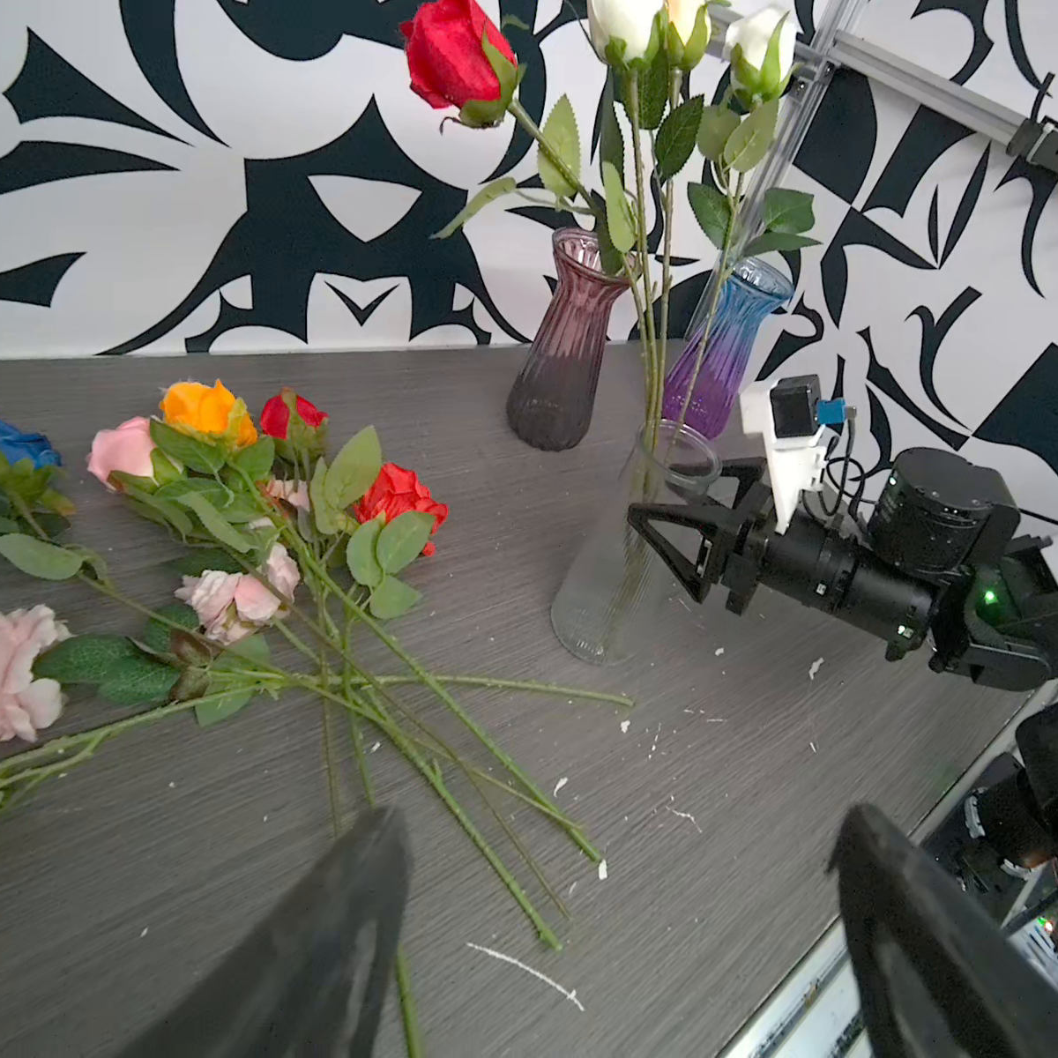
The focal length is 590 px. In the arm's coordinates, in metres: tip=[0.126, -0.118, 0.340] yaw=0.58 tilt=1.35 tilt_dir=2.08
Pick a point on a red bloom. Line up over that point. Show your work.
Red bloom: at (397, 494)
Going straight down, the gripper lands: below the image
Gap right in the image ≈ -0.101 m
Gap up in the image ≈ 0.349 m
Image right, in the arm's axes = (cos(yaw), sin(yaw)) = (cos(0.58), sin(0.58)) = (0.836, 0.548)
Image up, in the arm's axes = (-sin(yaw), cos(yaw)) = (-0.548, 0.836)
Move = gap right × image right + gap up × image up = -0.101 × (0.836, 0.548) + 0.349 × (-0.548, 0.836) = (-0.276, 0.236) m
Target = tip + move = (0.126, -0.118) + (-0.276, 0.236) = (-0.150, 0.118) m
Length of the move = √((-0.276)² + 0.236²) = 0.363 m
Lined up before moving (within 0.02 m)? 0.363 ≥ 0.02, so no
